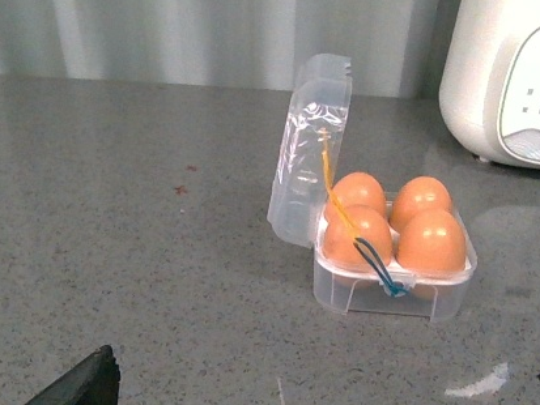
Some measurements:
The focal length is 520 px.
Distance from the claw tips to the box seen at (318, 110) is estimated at nineteen centimetres.
